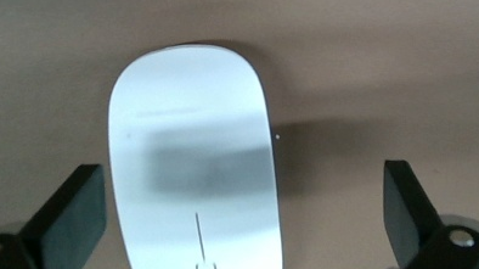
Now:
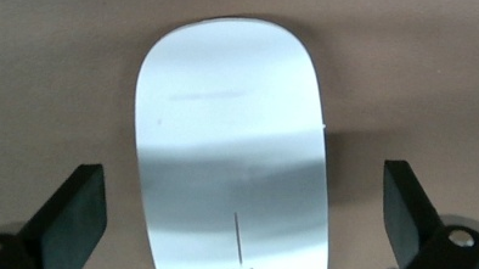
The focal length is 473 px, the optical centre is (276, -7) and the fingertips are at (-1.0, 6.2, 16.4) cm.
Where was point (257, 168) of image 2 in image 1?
[212, 171]
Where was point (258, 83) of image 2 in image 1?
[212, 100]
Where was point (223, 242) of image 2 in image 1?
[187, 241]
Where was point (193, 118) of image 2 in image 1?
[158, 131]
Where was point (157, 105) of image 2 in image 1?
[127, 121]
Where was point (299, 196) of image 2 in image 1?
[252, 196]
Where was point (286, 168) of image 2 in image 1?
[236, 169]
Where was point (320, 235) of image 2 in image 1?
[273, 230]
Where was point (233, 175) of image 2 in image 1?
[192, 180]
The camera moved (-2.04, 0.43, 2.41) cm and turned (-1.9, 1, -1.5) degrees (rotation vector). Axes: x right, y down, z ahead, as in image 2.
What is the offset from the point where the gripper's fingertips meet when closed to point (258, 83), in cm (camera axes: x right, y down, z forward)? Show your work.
Match in image 1: (212, 100)
Lens distortion: small
Corrected for the turn = (212, 100) rotated by (1.9, -1, 1.5) degrees = (201, 82)
Disparity in x = 201 - 258 = -57 px
Pixels from centre = 201 - 276 = -75 px
Depth = (focal length * move right - pixels from centre * move ahead) / disparity = (473 * (-2.04) - (-75) * 2.41) / (-57) = (-964.92 - (-180.75)) / (-57) = -784.17 / (-57) = 13.8 cm
Right of the camera = (x - centre x) * depth / focal length = (258 - 276) * 13.8 / 473 = -0.5 cm
Down from the camera = (y - centre y) * depth / focal length = (83 - (-7)) * 13.8 / 473 = 2.6 cm
Offset = (right, down, depth) - fingertips = (-0.5, 2.6, 13.8) - (-1.0, 6.2, 16.4) = (0.5, -3.6, -2.6) cm
Is that point where the fingertips would close? no
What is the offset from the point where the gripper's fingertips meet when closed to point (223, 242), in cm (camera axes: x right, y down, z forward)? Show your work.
Match in image 1: (187, 241)
Lens distortion: small
Corrected for the turn = (187, 241) rotated by (1.9, -1, 1.5) degrees = (174, 220)
Disparity in x = 174 - 223 = -49 px
Pixels from centre = 174 - 276 = -102 px
Depth = (focal length * move right - pixels from centre * move ahead) / disparity = (473 * (-2.04) - (-102) * 2.41) / (-49) = (-964.92 - (-245.82)) / (-49) = -719.1 / (-49) = 14.7 cm
Right of the camera = (x - centre x) * depth / focal length = (223 - 276) * 14.7 / 473 = -1.6 cm
Down from the camera = (y - centre y) * depth / focal length = (242 - (-7)) * 14.7 / 473 = 7.7 cm
Offset = (right, down, depth) - fingertips = (-1.6, 7.7, 14.7) - (-1.0, 6.2, 16.4) = (-0.6, 1.5, -1.7) cm
Is that point where the fingertips would close? maybe
